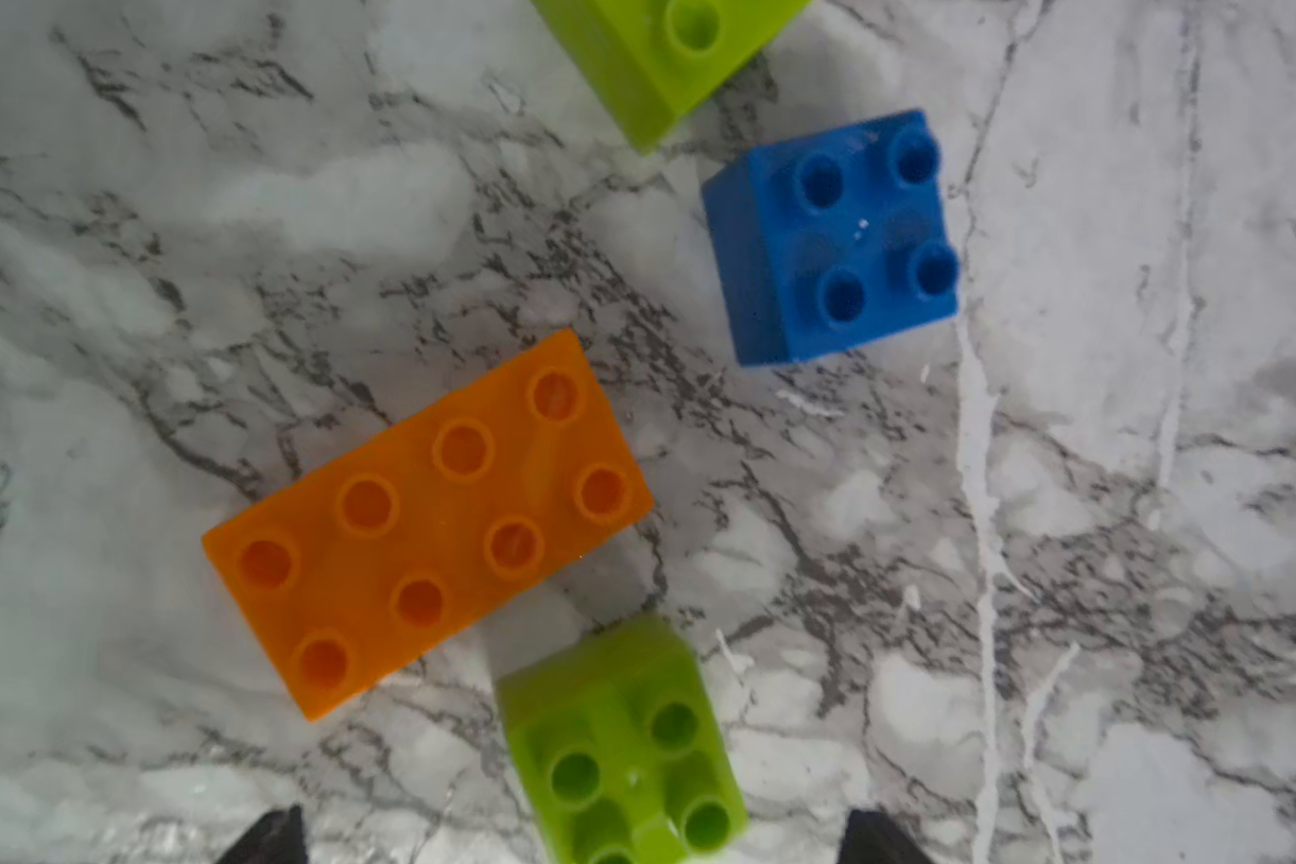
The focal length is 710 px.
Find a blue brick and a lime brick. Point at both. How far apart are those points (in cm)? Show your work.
Blue brick: pixel (833, 235), depth ≈ 11.0 cm
Lime brick: pixel (623, 762), depth ≈ 10.8 cm
Gap in the image plane ≈ 8.2 cm
Depth gap = 11.0 - 10.8 = 0.2 cm
Total distance = √(gap in the image plane² + depth gap²) = √(8.2² + 0.2²) = 8.2 cm
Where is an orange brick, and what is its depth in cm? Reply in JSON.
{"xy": [424, 521], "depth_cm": 10.6}
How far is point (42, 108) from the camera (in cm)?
10.1
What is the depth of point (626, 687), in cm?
10.9
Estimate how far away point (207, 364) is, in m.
0.108
